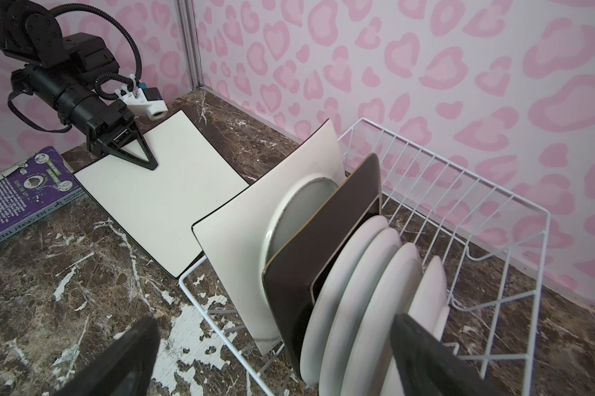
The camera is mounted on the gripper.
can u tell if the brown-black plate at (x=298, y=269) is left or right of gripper Right.
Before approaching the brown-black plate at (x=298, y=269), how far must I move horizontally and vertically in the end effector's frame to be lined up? 0.9 in right and 2.1 in down.
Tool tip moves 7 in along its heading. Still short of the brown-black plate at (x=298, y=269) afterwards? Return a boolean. False
